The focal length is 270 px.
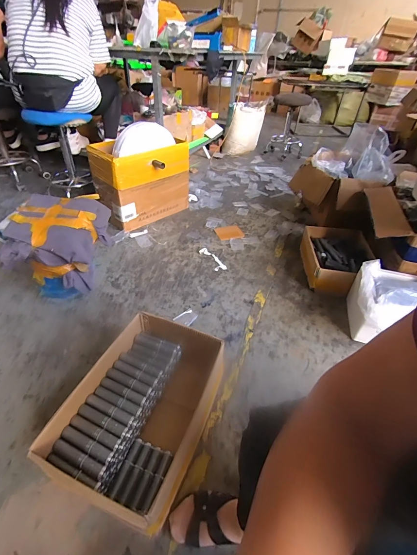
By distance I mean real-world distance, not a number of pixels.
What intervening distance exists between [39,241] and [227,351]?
67.9cm

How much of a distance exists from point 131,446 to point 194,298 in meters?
0.544

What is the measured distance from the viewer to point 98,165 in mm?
1234

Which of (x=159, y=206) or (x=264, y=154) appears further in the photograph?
(x=264, y=154)

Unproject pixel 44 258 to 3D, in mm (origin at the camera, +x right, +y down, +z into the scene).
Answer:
(-516, -63, 837)

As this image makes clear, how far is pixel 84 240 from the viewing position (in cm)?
89.9

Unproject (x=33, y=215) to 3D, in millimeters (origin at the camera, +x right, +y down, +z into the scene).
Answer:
(-594, -214, 889)

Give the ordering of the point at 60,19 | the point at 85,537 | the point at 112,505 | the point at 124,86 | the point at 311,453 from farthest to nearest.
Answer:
the point at 124,86
the point at 60,19
the point at 85,537
the point at 112,505
the point at 311,453

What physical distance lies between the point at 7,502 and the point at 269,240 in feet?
4.284

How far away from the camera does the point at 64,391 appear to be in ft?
2.568

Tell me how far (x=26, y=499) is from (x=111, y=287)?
0.661m

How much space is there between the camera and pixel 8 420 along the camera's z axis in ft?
2.356

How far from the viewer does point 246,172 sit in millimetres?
2096

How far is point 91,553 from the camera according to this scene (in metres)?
0.556

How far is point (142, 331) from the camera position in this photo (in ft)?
2.663

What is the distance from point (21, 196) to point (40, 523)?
1641 millimetres

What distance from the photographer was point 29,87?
1121 mm

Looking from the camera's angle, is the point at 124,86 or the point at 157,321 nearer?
the point at 157,321

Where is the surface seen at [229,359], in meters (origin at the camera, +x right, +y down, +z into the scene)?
(0.065, 0.255, 0.877)

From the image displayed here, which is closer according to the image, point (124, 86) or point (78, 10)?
point (78, 10)

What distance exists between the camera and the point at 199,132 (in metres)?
2.111

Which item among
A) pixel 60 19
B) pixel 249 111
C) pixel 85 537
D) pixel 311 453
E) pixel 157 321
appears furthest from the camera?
pixel 249 111

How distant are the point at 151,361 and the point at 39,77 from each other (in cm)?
129.7
